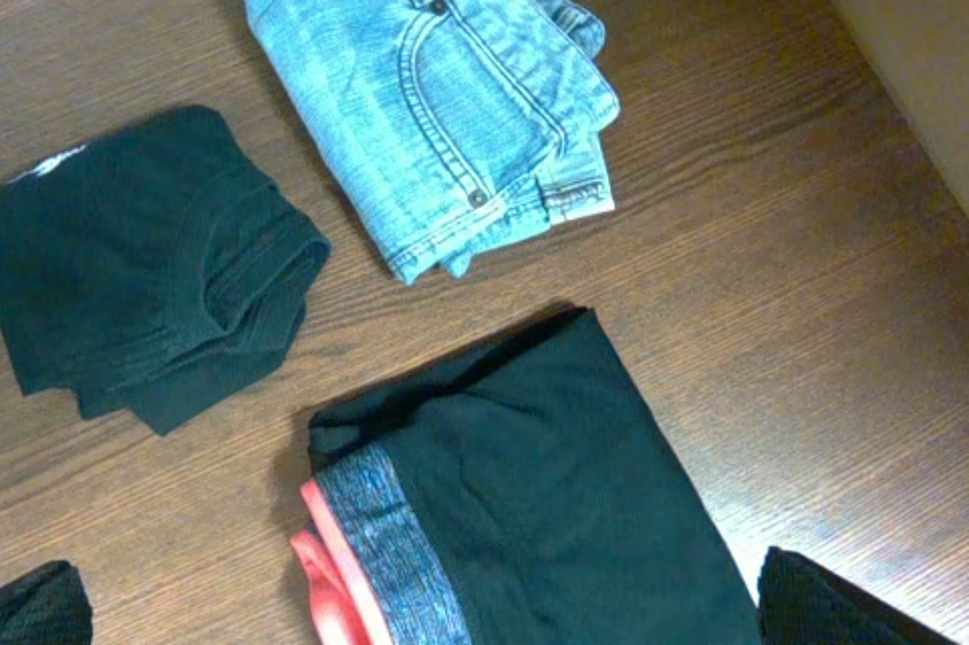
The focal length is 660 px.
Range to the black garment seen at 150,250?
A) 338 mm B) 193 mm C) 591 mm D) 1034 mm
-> A
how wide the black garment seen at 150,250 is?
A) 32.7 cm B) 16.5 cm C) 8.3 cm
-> B
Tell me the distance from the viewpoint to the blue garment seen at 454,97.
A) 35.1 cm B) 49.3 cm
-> A
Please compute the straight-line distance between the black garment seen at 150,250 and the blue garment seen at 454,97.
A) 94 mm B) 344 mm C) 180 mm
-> C
